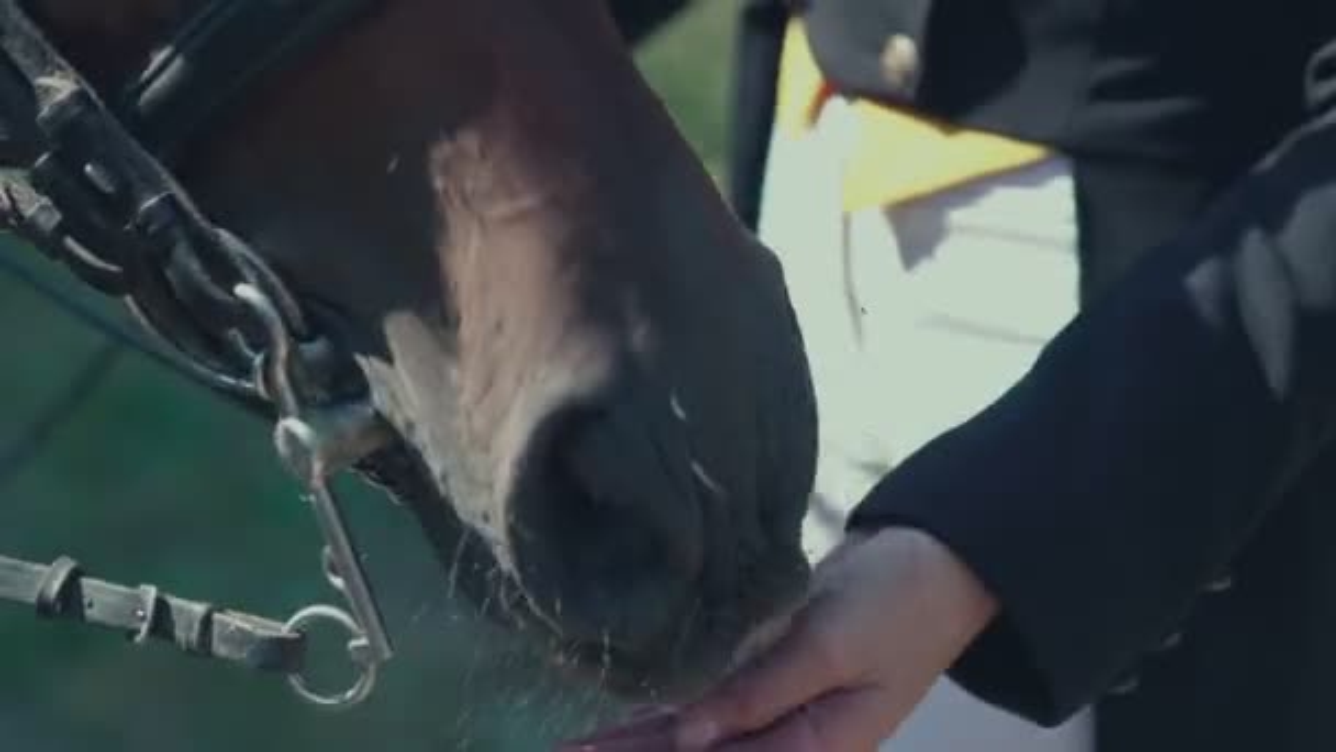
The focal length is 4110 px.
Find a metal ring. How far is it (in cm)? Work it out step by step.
Location: (354, 660)
Edges: (317, 605), (348, 706)
Apparent span = sqrt((348 - 317)^2 + (706 - 605)^2) = 106 px
Real span ≈ 3.4 cm
Depth = focal length * real span / apparent span = 4110 * 3.4 / 106 = 131.8 cm
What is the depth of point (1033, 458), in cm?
135.8
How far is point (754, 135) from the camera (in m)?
1.603
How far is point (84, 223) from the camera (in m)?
1.323
